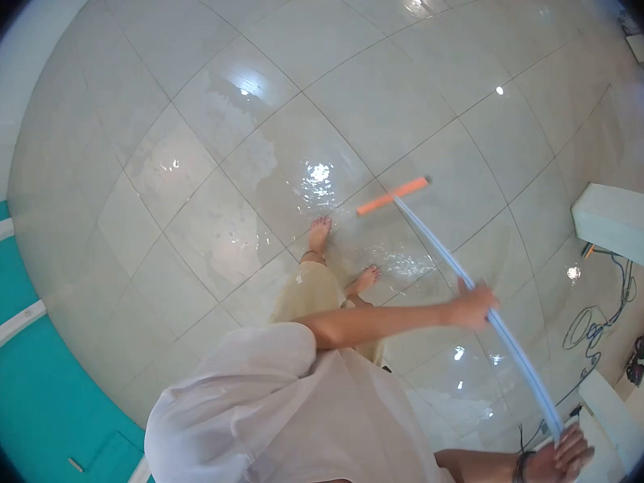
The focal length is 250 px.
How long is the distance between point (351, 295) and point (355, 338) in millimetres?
875

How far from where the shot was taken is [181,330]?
146.0cm

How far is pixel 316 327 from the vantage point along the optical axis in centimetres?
35.7

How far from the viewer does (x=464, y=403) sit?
1571 mm

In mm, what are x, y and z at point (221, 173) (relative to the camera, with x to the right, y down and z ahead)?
(-545, -371, 1232)

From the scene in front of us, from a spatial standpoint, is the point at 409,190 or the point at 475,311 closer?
the point at 475,311

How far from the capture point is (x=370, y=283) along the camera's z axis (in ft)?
4.248

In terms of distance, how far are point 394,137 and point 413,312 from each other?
38.40 inches

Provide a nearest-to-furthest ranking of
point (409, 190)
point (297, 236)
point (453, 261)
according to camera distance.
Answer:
point (453, 261) < point (409, 190) < point (297, 236)

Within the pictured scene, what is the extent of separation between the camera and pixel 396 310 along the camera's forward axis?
35.9 centimetres

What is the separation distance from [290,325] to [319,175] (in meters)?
0.988

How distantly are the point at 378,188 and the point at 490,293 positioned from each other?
0.900 m

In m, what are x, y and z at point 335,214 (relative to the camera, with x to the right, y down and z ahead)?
(0.066, -0.134, 1.245)

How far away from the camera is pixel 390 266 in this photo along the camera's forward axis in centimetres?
129.1

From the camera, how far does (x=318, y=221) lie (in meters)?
1.252

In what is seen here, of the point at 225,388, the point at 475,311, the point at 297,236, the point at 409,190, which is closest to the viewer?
the point at 225,388

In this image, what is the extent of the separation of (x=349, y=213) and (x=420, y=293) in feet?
1.930

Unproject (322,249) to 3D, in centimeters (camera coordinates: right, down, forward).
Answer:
(0.5, 3.9, 126.5)

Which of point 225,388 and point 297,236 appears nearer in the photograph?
point 225,388

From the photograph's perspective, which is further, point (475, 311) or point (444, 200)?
point (444, 200)

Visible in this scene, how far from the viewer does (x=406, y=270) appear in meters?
1.286

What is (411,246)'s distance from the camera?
1.268 meters

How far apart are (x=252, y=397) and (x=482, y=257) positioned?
1466 millimetres
